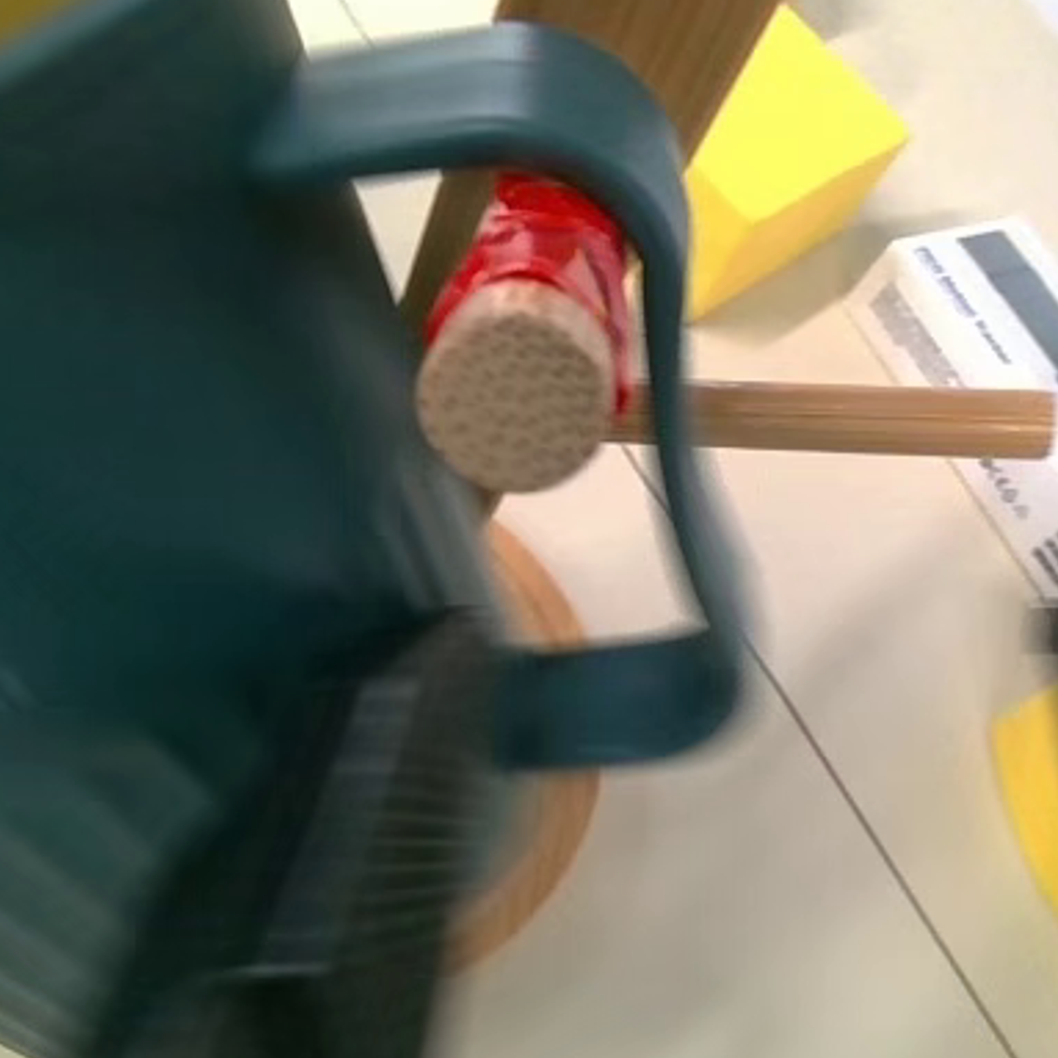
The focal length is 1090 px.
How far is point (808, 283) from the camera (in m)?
0.408
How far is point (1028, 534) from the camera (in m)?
0.359
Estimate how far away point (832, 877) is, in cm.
28.0
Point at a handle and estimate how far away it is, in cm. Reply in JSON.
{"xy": [614, 194], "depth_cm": 7.1}
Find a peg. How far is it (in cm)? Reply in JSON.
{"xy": [515, 396], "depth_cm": 6.4}
